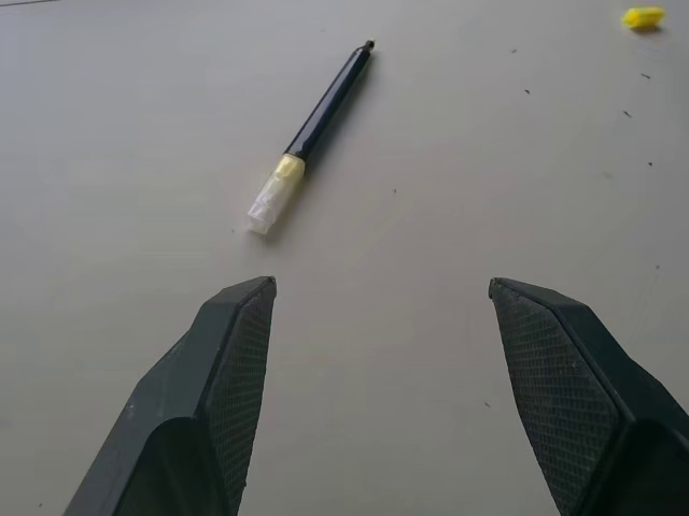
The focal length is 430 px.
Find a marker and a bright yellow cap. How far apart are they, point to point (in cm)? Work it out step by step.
Marker: at (278, 188), depth ≈ 18.1 cm
Bright yellow cap: at (640, 16), depth ≈ 26.8 cm
Offset in the image plane ≈ 25.1 cm
Depth offset = 26.8 - 18.1 = 8.7 cm
Distance = √(offset in the image plane² + depth offset²) = √(25.1² + 8.7²) = 26.6 cm
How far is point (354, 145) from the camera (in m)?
0.203
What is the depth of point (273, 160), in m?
0.195
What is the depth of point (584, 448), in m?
0.064
